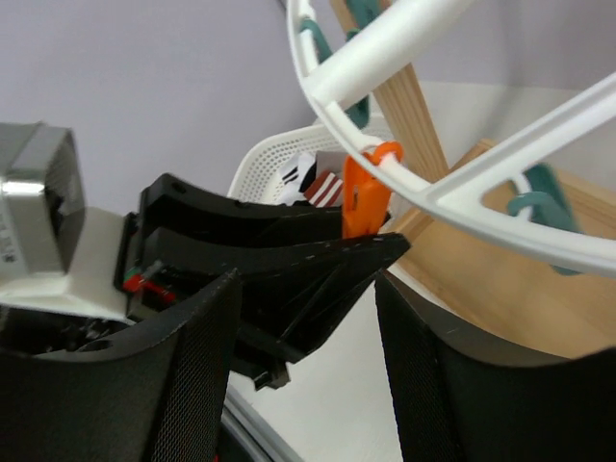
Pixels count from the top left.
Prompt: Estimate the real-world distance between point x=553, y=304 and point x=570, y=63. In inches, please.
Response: about 14.8 inches

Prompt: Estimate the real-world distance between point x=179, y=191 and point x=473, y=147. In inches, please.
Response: about 20.8 inches

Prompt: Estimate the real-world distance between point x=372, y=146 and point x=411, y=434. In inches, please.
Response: about 4.6 inches

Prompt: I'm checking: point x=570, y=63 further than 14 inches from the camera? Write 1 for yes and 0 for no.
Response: 1

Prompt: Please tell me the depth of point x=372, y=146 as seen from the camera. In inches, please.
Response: about 6.6 inches

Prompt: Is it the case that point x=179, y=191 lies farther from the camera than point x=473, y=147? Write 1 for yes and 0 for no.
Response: 0

